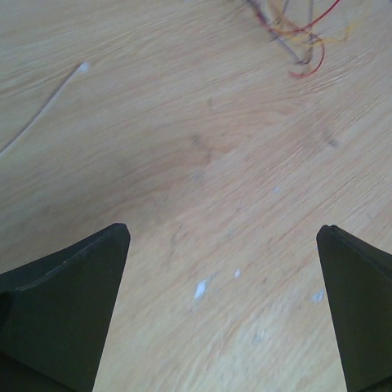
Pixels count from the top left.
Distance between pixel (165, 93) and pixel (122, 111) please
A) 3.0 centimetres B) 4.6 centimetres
B
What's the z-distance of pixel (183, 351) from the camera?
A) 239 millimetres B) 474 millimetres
A
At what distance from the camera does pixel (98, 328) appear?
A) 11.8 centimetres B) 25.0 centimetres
A
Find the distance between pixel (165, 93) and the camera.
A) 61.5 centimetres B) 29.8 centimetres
B
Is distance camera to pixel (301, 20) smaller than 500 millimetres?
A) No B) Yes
B
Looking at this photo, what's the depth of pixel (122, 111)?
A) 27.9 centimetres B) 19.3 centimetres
A
